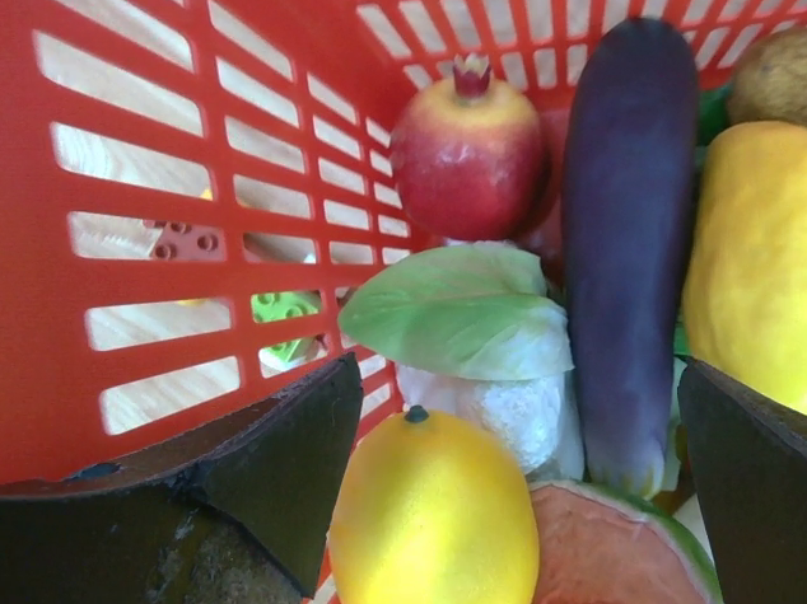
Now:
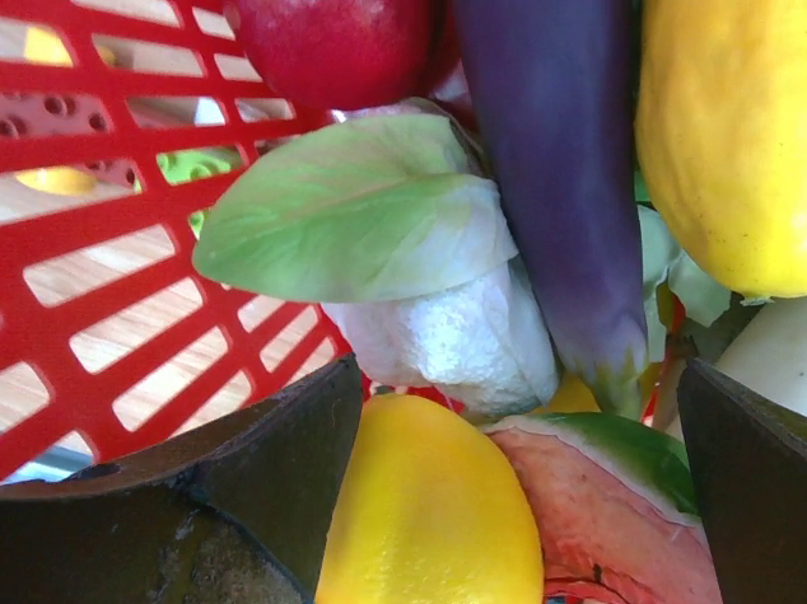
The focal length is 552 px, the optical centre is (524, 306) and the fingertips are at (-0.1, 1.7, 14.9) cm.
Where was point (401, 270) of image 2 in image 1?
[488, 357]
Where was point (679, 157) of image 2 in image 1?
[717, 319]
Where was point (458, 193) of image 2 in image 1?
[541, 311]
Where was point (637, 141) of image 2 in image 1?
[679, 308]
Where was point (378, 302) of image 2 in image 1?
[464, 379]
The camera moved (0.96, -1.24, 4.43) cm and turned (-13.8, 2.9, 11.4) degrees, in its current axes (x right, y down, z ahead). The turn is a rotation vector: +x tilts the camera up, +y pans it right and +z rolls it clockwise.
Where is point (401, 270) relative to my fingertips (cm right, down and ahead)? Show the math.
Same point in image 1: (488, 357)
Lens distortion: small
Corrected for the turn = (488, 357) rotated by (13.8, -2.9, -11.4) degrees = (457, 233)
Parallax in x = 457 - 401 = 56 px
Pixels from centre = 457 - 524 = -67 px
Depth = (focal length * move right - pixels from centre * move ahead) / parallax = (552 * 0.96 - (-67) * 4.43) / 56 = (529.92 - (-296.81)) / 56 = 826.73 / 56 = 14.8 cm
Right of the camera = (x - centre x) * depth / focal length = (401 - 524) * 14.8 / 552 = -3.3 cm
Down from the camera = (y - centre y) * depth / focal length = (270 - 306) * 14.8 / 552 = -1.0 cm
From the fingertips = (right, down, depth) - fingertips = (-3.3, -1.0, 14.8) - (-0.1, 1.7, 14.9) = (-3.2, -2.7, -0.1) cm
If I closed now, would that point be between the fingertips? no
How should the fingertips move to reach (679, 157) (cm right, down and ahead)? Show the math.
Same point in image 1: (717, 319)
Lens distortion: small
Corrected for the turn = (717, 319) rotated by (13.8, -2.9, -11.4) degrees = (677, 149)
Parallax in y = 149 - 157 = -8 px, too small to triangulate
Estimated depth ~ 13.1 cm
Right of the camera = (x - centre x) * depth / focal length = (679 - 524) * 13.1 / 552 = 3.7 cm
Down from the camera = (y - centre y) * depth / focal length = (157 - 306) * 13.1 / 552 = -3.5 cm
From the fingertips = (right, down, depth) - fingertips = (3.7, -3.5, 13.1) - (-0.1, 1.7, 14.9) = (3.8, -5.2, -1.8) cm
If I closed now, would that point be between the fingertips? no
